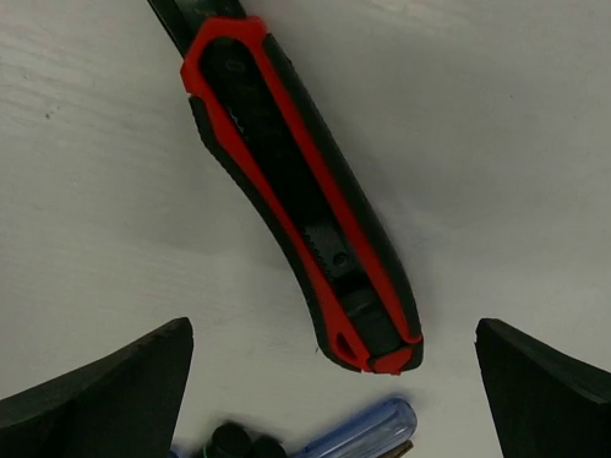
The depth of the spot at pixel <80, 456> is 3.3in.
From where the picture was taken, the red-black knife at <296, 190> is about 5.8in away.
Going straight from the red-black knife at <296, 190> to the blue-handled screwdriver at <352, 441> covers 5.4in.
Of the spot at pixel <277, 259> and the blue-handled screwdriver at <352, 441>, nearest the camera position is the spot at pixel <277, 259>.
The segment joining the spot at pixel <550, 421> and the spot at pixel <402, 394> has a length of 5.3in.
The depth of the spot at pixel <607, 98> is 6.0in.
